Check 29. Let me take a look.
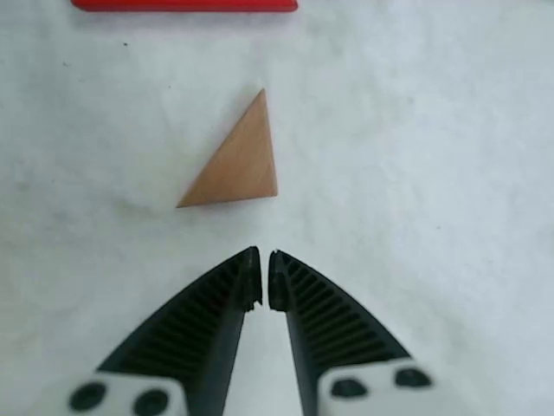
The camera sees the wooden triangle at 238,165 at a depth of 141 millimeters.
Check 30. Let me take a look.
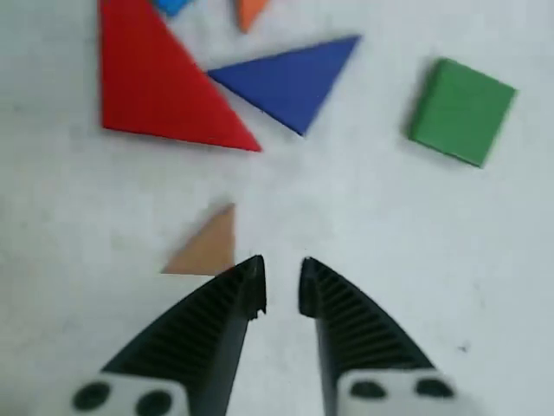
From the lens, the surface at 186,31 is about 173 millimeters away.
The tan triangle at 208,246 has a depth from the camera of 197 millimeters.
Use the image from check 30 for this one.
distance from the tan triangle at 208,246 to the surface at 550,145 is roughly 176 millimeters
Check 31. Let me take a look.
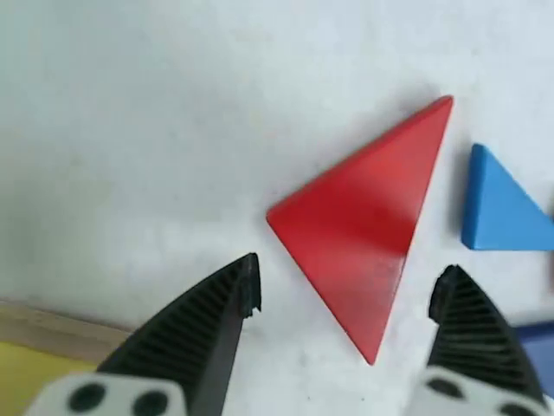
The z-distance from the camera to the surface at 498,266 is 160 millimeters.
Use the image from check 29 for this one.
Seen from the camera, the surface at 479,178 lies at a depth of 152 millimeters.
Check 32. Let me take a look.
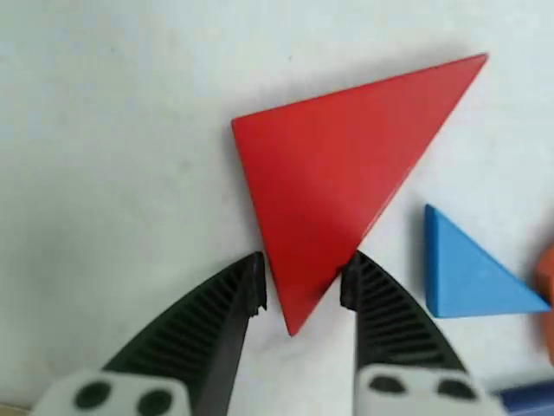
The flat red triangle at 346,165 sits 117 millimeters from the camera.
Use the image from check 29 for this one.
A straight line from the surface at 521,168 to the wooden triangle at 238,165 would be 108 millimeters long.
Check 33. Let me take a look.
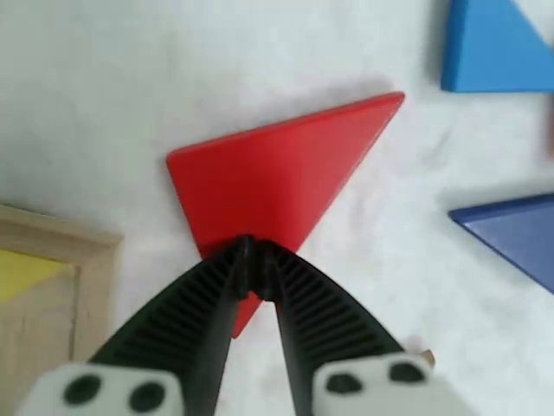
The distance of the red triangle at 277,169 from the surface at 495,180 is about 74 millimeters.
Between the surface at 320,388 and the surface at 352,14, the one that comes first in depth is the surface at 320,388.
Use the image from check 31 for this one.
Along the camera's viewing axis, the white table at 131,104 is 147 millimeters out.
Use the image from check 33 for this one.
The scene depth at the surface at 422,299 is 148 millimeters.
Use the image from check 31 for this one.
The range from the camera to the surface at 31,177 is 157 millimeters.
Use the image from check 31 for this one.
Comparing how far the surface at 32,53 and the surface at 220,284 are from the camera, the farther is the surface at 32,53.
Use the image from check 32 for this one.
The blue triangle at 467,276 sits 126 millimeters from the camera.
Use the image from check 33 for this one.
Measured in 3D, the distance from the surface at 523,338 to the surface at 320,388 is 119 millimeters.
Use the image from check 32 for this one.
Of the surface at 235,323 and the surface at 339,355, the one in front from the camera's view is the surface at 235,323.
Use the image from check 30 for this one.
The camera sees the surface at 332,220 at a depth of 199 millimeters.
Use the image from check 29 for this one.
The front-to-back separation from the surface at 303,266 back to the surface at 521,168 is 31 millimeters.
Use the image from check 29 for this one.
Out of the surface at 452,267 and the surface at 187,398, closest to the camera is the surface at 187,398.
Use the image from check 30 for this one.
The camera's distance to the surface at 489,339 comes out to 223 millimeters.
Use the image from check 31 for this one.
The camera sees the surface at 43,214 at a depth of 161 millimeters.
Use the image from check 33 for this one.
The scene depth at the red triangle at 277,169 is 134 millimeters.
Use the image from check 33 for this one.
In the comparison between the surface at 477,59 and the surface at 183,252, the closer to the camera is the surface at 477,59.
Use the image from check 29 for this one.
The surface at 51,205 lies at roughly 153 millimeters from the camera.
